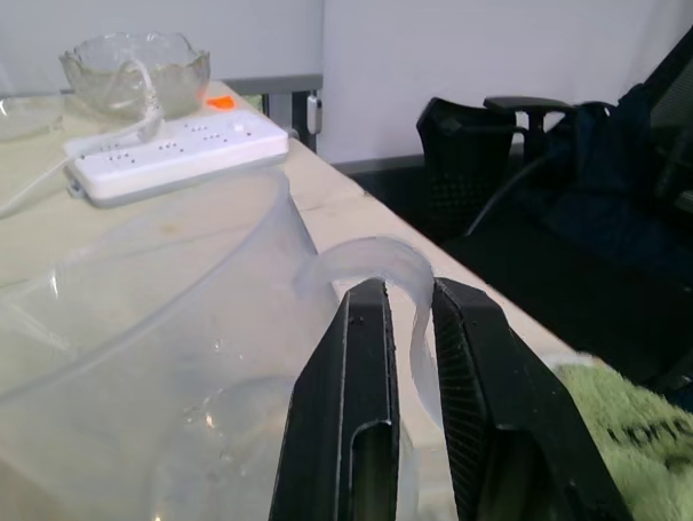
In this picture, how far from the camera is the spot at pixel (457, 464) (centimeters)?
~6.9 centimetres
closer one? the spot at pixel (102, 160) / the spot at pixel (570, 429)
the spot at pixel (570, 429)
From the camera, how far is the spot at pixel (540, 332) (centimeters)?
~23.8 centimetres
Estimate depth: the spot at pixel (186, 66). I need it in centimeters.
~48.4 centimetres
